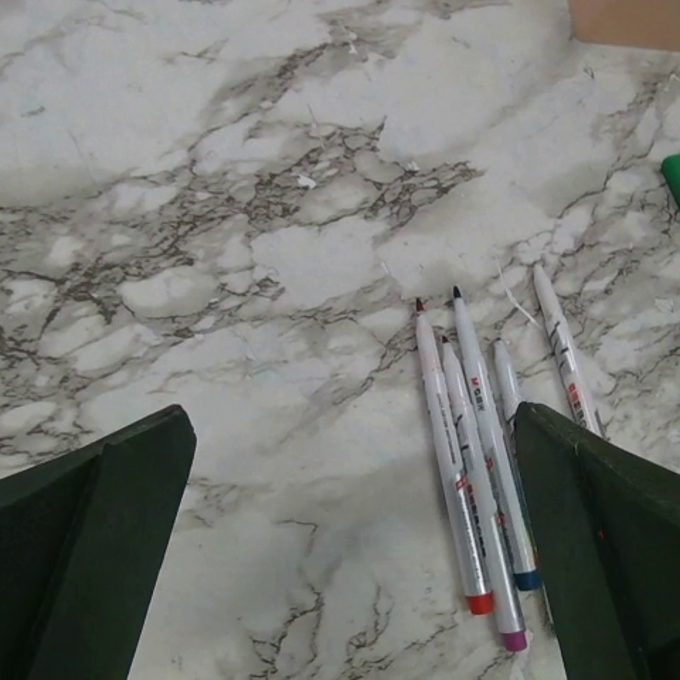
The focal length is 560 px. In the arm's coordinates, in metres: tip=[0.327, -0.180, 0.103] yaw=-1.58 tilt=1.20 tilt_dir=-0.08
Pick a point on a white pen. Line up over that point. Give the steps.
White pen: pixel (461, 509)
Where the gripper would land: (323, 458)
Error right in the picture: about 0.059 m
Error up in the picture: about -0.021 m
Picture right, in the arm's axes = (cos(yaw), sin(yaw)) = (cos(-1.58), sin(-1.58)) = (-0.009, -1.000)
Picture up, in the arm's axes = (-sin(yaw), cos(yaw)) = (1.000, -0.009)
Move = error right * picture right + error up * picture up = 0.059 * (-0.009, -1.000) + (-0.021) * (1.000, -0.009) = (-0.022, -0.059) m
Target = tip + move = (0.327, -0.180) + (-0.022, -0.059) = (0.305, -0.239) m
Distance to move = sqrt((-0.022)^2 + (-0.059)^2) = 0.063 m
Lined up already (within 0.02 m)? 0.063 >= 0.02, so no
